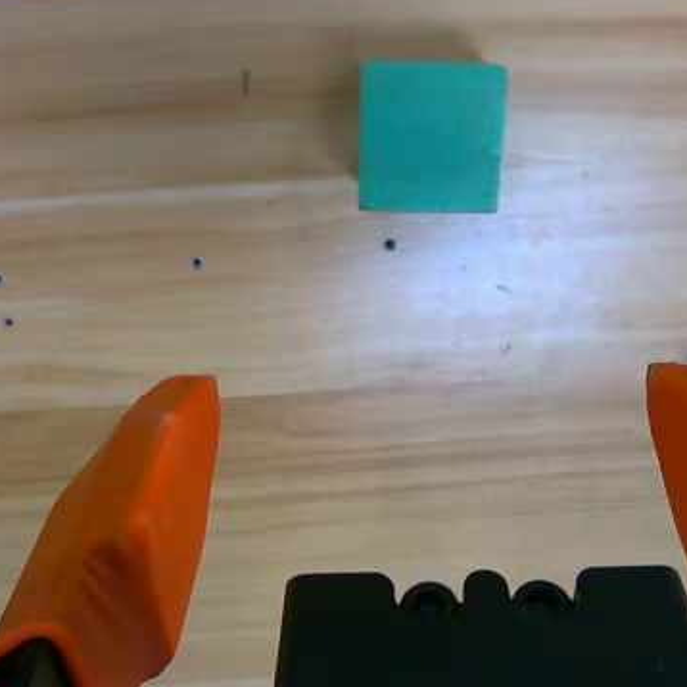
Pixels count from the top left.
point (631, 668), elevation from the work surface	0.207 meters
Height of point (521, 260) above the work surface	0.000 meters
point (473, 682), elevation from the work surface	0.207 meters
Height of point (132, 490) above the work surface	0.168 meters
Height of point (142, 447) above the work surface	0.158 meters
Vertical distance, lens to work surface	0.257 meters
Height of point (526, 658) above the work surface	0.205 meters
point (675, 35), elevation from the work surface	0.000 meters
